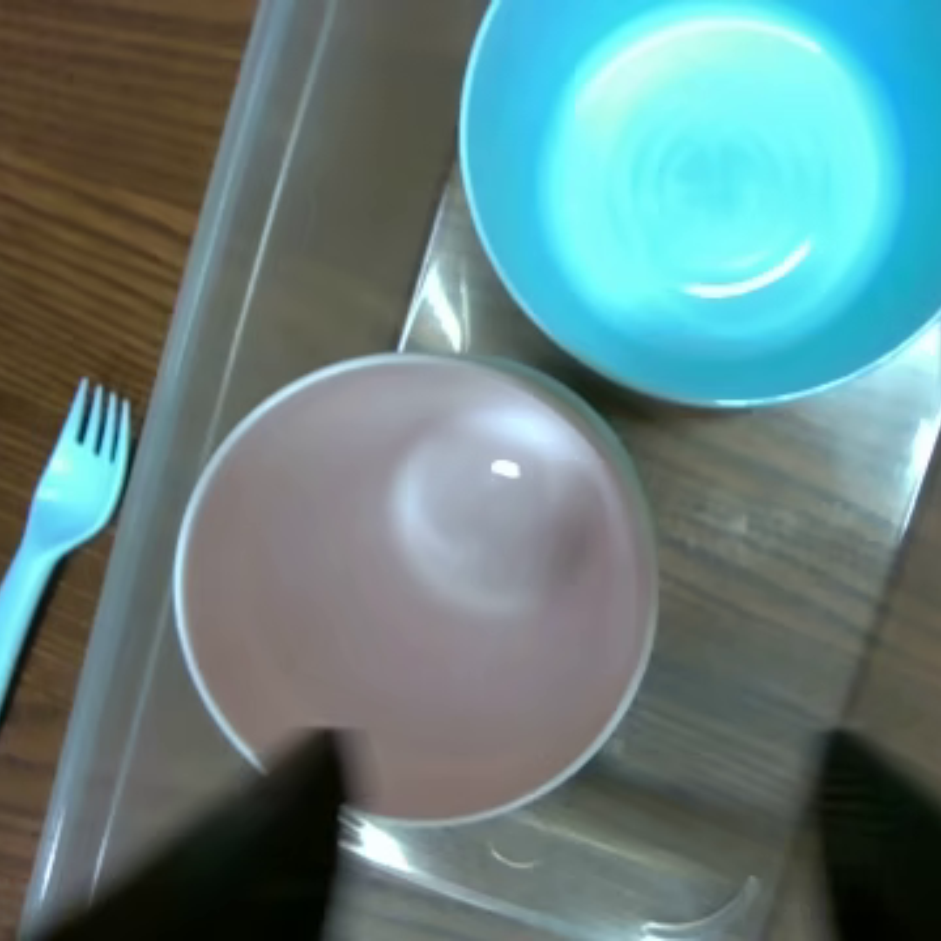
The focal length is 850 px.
If you ran np.fliplr on the photo, which side would the container at pixel x=921, y=524 appear on, left or right? Answer: left
To centre the bowl at pixel x=741, y=158 in the photo, should the bowl at pixel x=741, y=158 be slid left or right, as seen from the camera? Answer: left
